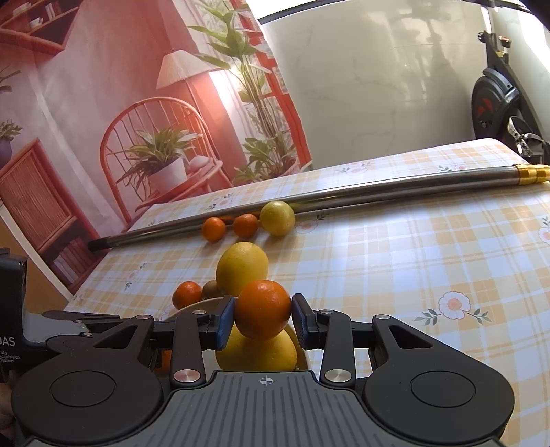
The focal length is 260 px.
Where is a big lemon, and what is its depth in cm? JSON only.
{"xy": [277, 219], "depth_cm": 32.7}
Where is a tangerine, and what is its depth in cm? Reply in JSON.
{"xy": [262, 306], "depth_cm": 12.3}
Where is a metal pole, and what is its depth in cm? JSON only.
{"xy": [382, 189], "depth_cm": 30.7}
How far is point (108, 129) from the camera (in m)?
0.647
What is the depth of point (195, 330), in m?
0.081
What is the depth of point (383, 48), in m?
0.905
